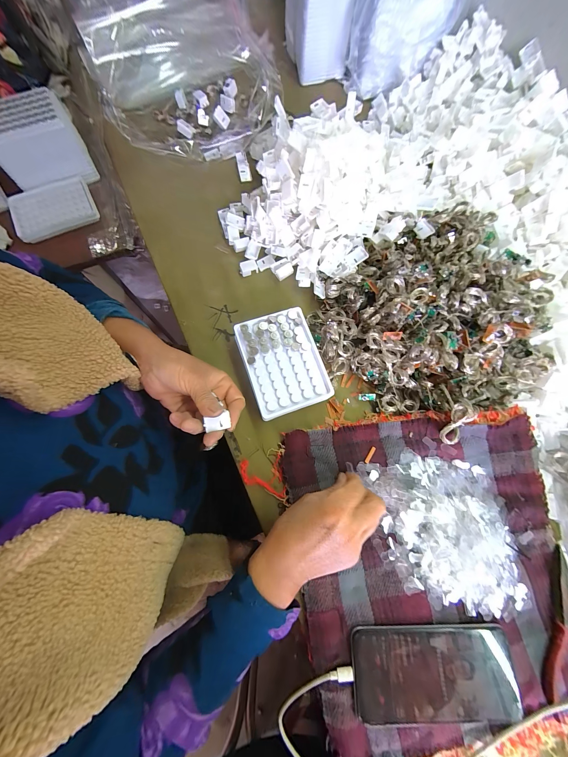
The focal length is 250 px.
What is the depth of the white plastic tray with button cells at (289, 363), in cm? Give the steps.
Edges: (266, 315), (299, 410)
True size across the line of sight ≈ 13.4 cm
Size in the image = √((299 − 266)² + (410 − 315)²) = 101 px
Distance from the camera = focal length × true size / size in the image = 250 × 13.4 / 101 = 33.2 cm
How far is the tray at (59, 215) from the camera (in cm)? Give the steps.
Edges: (12, 224), (92, 197)
True size across the line of sight ≈ 14.8 cm
Size in the image = √((92 − 12)² + (224 − 197)²) = 84 px
Distance from the camera = focal length × true size / size in the image = 250 × 14.8 / 84 = 44.0 cm
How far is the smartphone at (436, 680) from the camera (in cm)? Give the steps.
Edges: (353, 676), (516, 677)
True size across the line of sight ≈ 16.4 cm
Size in the image = √((516 − 353)² + (677 − 676)²) = 163 px
Distance from the camera = focal length × true size / size in the image = 250 × 16.4 / 163 = 25.2 cm
